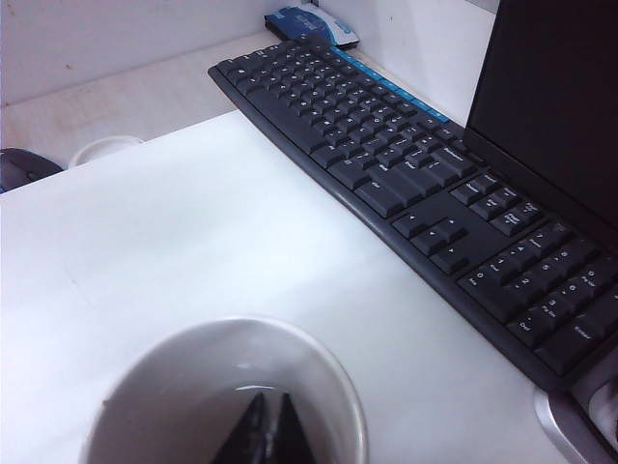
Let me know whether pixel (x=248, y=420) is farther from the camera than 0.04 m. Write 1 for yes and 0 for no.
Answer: 1
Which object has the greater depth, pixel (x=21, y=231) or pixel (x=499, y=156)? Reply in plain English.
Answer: The more distant is pixel (x=21, y=231).
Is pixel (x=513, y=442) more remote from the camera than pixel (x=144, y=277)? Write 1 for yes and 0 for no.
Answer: 0
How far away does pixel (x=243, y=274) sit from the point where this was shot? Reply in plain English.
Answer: Depth: 0.320 m.
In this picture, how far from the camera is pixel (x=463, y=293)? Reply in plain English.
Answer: Approximately 0.275 m.
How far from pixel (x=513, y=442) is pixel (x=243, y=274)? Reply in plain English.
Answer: That's roughly 0.197 m.
